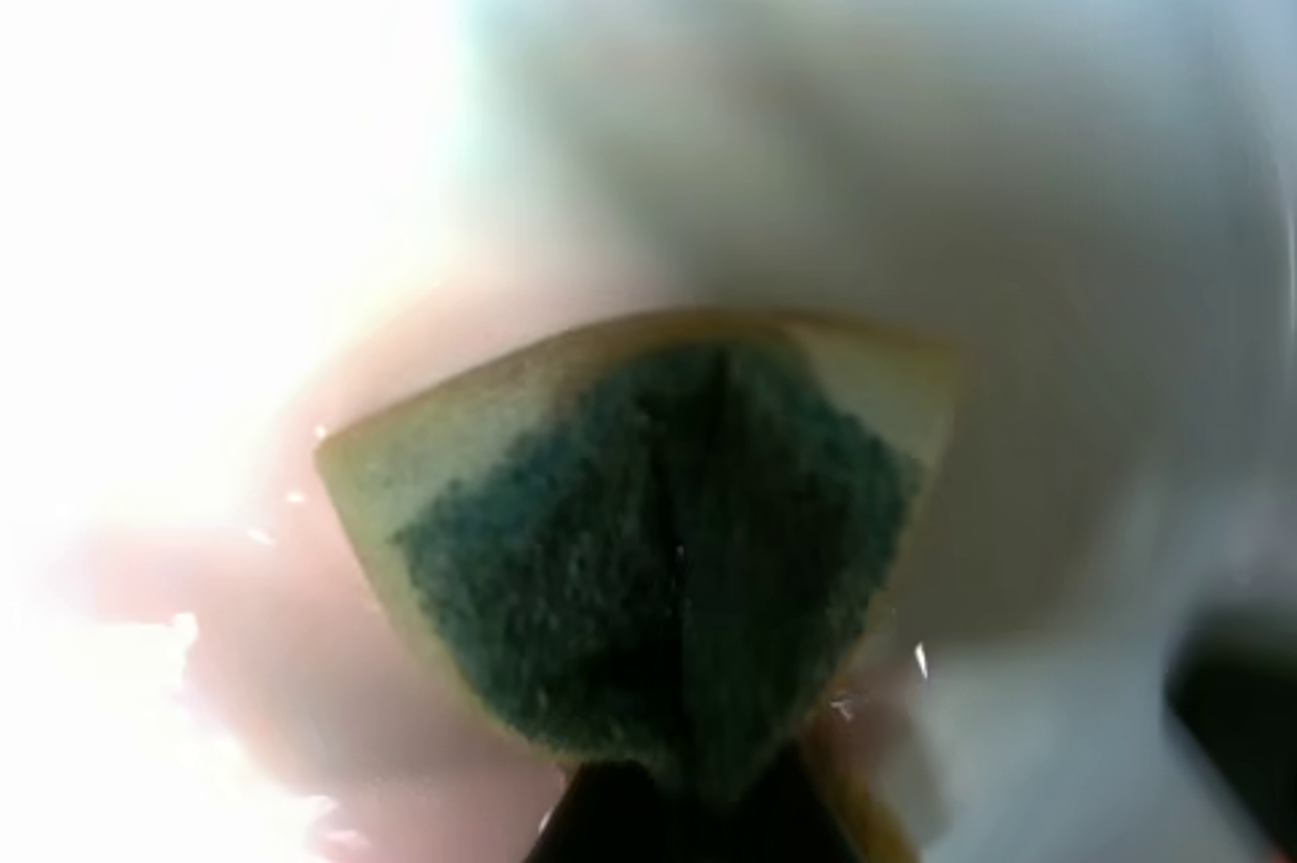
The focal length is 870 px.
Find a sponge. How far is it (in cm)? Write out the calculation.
Location: (628, 507)
Edges: (532, 743), (675, 313)
Size in pixels = √((675 − 532)² + (743 − 313)²) = 453 px
Real size ≈ 4.1 cm
Distance from the camera = focal length × real size / size in pixels = 870 × 4.1 / 453 = 7.9 cm
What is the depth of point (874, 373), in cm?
9.2
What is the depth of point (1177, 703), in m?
0.117
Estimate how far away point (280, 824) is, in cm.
8.8
